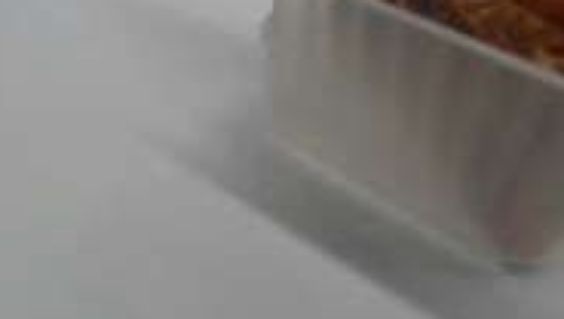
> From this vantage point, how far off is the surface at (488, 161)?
about 23.7 centimetres
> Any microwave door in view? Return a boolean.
false
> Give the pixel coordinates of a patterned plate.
no patterned plate visible
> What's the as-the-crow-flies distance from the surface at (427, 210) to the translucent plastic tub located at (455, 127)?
about 4.5 centimetres
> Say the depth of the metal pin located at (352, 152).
metal pin not visible
